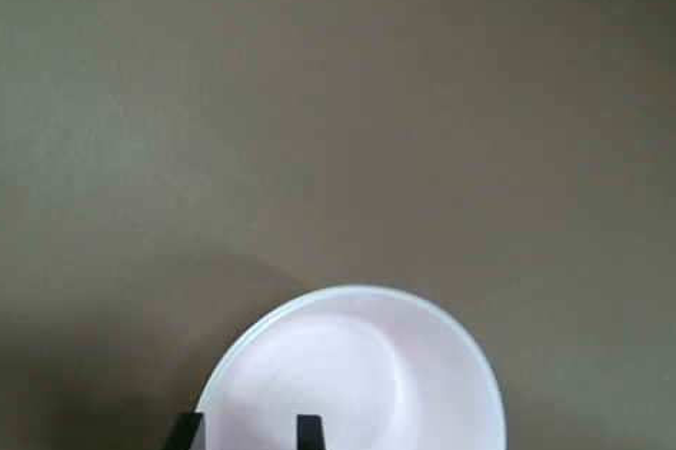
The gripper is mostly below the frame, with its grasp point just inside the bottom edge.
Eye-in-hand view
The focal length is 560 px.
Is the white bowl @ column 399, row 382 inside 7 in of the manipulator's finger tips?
Yes.

